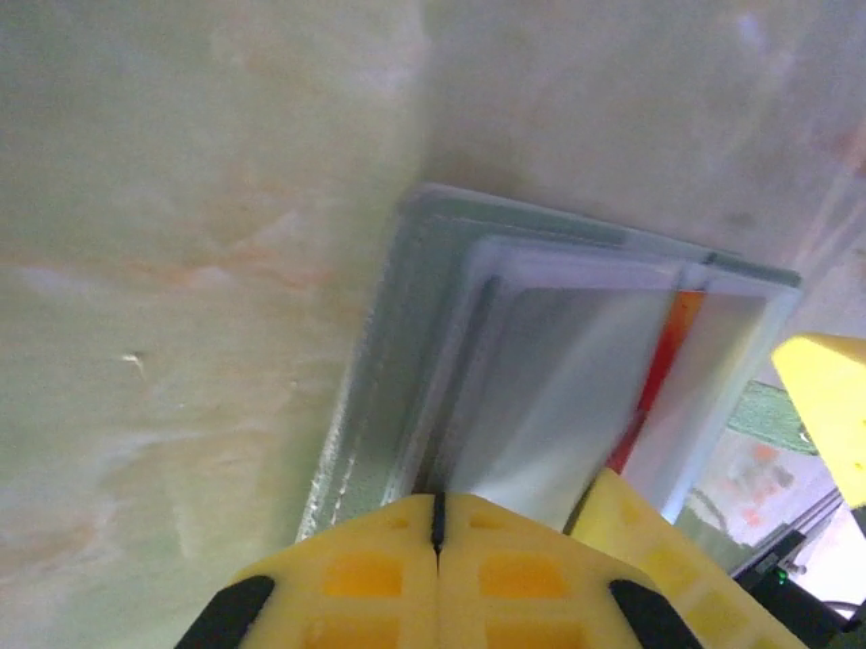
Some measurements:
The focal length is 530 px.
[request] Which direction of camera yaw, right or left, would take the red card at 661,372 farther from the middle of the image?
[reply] left
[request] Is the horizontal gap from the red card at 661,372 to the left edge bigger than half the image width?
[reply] yes
